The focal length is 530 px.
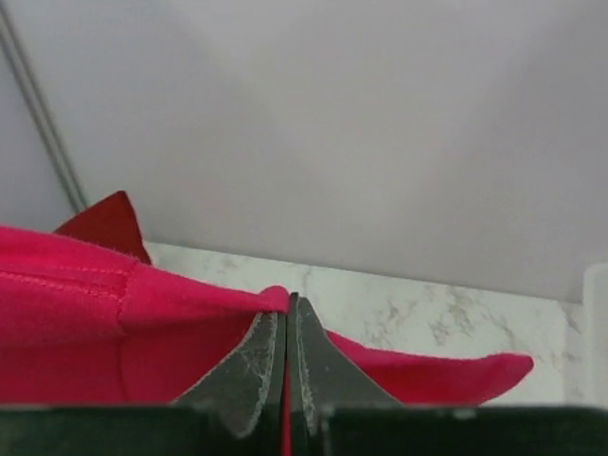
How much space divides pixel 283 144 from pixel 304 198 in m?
0.10

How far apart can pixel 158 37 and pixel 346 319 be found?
0.53 meters

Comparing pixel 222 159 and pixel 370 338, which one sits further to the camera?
pixel 222 159

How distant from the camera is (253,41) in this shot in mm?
765

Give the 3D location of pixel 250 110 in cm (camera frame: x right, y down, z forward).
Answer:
(-8.4, -18.4, 83.8)

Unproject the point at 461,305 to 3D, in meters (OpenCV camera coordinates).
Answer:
(0.250, 0.123, 0.845)

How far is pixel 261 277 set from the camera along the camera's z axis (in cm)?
96.7

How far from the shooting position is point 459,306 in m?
0.84

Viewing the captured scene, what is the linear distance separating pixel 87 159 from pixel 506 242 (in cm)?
79.0

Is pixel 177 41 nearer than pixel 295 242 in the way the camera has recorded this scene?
Yes

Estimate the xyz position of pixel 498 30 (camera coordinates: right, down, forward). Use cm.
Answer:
(23.2, -23.5, 63.9)

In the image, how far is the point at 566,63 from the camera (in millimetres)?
631

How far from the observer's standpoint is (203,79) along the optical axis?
2.746ft

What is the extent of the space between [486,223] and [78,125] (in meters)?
0.76

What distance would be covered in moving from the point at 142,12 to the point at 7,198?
0.44m

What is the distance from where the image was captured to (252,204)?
37.48 inches

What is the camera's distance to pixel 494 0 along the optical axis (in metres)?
0.62

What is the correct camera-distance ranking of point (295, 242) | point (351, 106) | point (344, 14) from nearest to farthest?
point (344, 14)
point (351, 106)
point (295, 242)

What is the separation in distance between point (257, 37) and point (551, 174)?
448mm

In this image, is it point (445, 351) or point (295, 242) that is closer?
point (445, 351)

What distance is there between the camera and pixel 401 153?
0.78m

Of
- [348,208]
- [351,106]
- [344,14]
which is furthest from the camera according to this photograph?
[348,208]

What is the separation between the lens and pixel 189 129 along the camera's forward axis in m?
0.91
